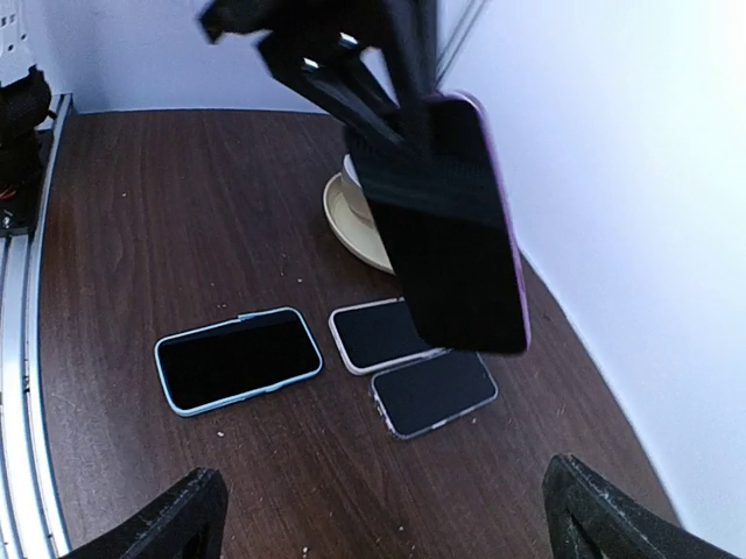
Nudging the phone case at pixel (224, 402) so it sits nearer the image's vertical centre line means moving it which way, right or left?
Right.
If the camera pans left, will the phone case at pixel (224, 402) drift toward the middle of the frame?
Yes.
